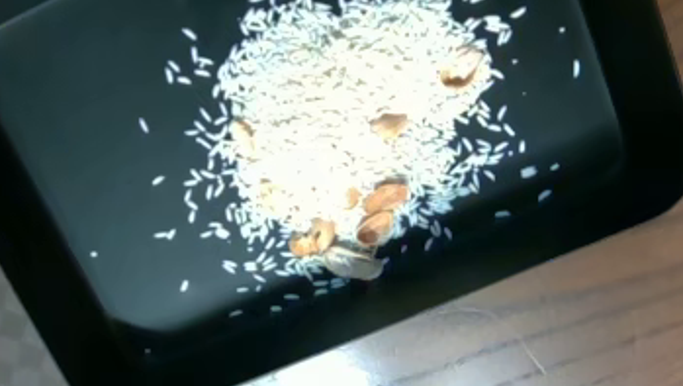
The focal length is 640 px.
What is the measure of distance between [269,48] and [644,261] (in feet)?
0.645

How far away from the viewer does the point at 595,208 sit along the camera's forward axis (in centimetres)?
27.9

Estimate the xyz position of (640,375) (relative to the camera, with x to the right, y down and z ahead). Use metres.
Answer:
(0.145, 0.089, 0.310)

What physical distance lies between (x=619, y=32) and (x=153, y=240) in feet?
0.708

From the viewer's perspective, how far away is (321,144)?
0.910 ft

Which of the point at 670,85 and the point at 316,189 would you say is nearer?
the point at 670,85

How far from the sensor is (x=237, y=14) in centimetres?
26.7

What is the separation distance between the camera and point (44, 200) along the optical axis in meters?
0.280

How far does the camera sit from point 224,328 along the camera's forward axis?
0.970ft

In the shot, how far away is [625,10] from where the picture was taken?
0.252 meters

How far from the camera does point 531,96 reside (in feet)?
0.913

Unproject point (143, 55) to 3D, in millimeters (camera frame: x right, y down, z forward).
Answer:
(-84, -58, 270)

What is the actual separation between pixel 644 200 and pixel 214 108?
18.3cm

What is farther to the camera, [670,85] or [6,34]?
[6,34]

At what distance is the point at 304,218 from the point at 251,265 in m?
0.033

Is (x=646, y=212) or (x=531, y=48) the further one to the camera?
(x=531, y=48)

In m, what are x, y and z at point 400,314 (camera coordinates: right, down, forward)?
(0.024, 0.051, 0.265)

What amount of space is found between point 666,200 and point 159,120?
20.9 cm

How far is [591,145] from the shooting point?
0.284 meters

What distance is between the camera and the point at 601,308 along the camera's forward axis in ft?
0.992

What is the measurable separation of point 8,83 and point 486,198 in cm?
21.5
